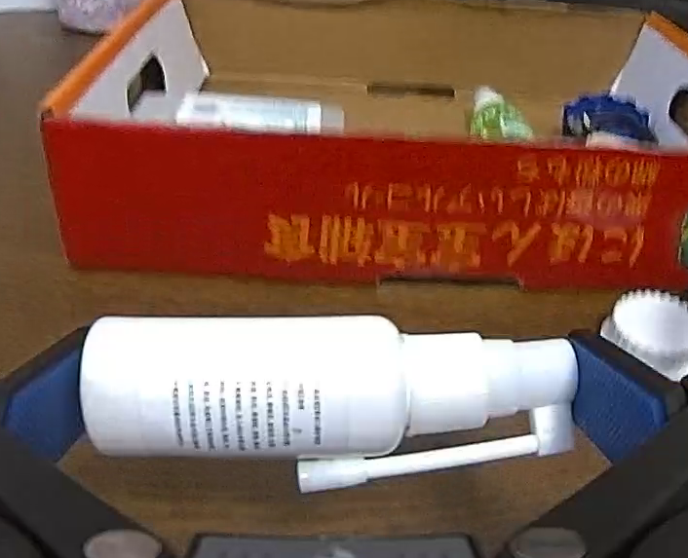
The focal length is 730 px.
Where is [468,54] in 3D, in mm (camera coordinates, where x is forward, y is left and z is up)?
(459, -83, 147)

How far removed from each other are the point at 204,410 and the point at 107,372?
18 mm

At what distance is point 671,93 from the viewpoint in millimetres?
398

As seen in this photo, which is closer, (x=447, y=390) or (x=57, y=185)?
(x=447, y=390)

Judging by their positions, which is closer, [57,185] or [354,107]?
[57,185]

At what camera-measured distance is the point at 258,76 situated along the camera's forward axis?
470 mm

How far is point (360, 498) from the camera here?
21.0 cm

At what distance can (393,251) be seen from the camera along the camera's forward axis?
28.4cm

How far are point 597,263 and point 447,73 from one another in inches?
8.86

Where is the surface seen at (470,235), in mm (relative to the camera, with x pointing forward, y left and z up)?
(279, -49, 16)

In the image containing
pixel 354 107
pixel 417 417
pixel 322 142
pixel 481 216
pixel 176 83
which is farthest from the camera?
pixel 354 107

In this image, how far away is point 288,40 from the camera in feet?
1.496

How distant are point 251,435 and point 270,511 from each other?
0.085 m

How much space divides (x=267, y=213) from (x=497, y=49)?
0.846 ft

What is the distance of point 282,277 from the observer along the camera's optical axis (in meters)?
0.292

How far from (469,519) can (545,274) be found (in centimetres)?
12.2

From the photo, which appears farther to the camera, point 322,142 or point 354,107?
point 354,107

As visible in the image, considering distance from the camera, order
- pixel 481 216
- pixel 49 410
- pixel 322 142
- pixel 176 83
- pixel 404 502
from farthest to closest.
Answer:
1. pixel 176 83
2. pixel 481 216
3. pixel 322 142
4. pixel 404 502
5. pixel 49 410

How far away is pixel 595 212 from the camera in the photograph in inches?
10.72

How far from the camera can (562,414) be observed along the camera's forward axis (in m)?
0.138

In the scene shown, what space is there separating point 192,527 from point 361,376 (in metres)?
0.097

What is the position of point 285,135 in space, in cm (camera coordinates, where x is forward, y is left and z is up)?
(25.2, 2.1, 5.0)

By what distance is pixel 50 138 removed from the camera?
25.5 cm
